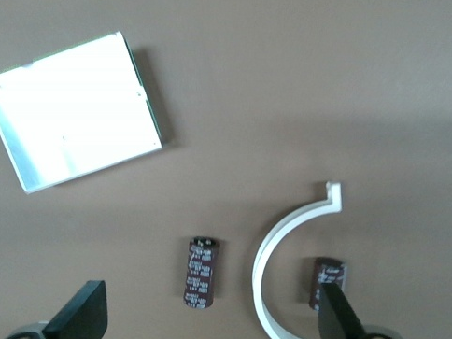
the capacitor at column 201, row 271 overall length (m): 0.07
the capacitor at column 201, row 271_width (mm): 25
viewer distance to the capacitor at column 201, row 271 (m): 0.34
